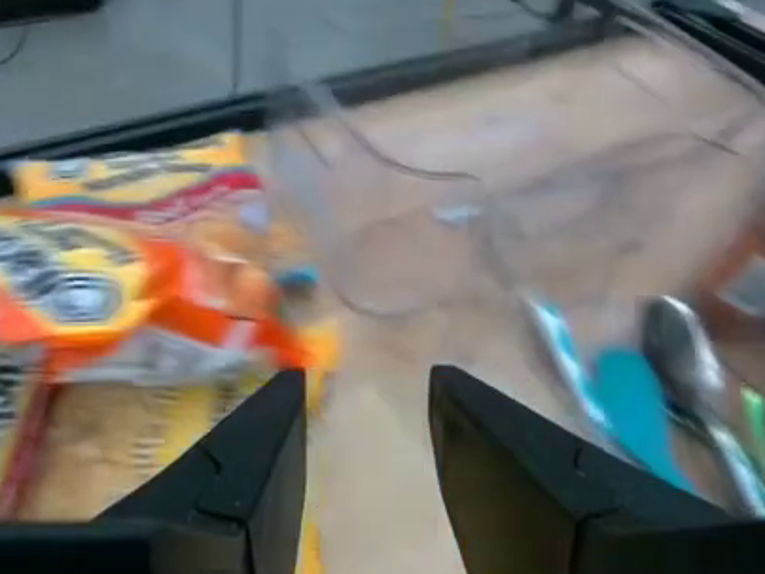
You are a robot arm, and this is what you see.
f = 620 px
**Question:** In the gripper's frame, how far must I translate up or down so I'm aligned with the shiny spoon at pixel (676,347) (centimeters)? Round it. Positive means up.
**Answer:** -9

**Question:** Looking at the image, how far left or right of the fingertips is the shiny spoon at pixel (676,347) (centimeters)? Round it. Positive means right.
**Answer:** 18

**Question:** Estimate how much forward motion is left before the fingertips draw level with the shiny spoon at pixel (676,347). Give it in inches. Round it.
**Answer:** 8

